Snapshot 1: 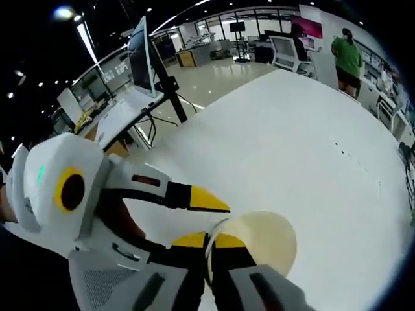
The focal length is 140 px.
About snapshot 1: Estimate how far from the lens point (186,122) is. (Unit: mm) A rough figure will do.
approx. 487 millimetres

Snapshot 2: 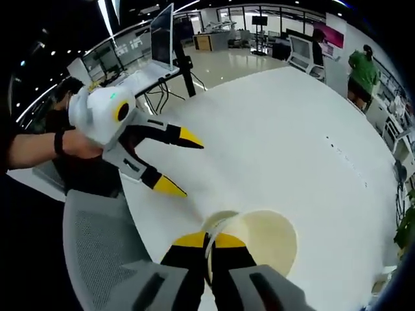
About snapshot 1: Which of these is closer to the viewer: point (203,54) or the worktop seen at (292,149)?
the worktop seen at (292,149)

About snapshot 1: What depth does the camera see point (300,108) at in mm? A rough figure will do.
approx. 403 millimetres

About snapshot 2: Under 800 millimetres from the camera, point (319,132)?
yes

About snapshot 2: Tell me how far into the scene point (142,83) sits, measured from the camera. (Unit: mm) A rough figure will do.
approx. 353 millimetres

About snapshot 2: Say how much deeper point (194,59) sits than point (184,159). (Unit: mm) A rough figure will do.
approx. 2572 millimetres

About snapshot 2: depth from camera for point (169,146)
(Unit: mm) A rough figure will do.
approx. 385 millimetres

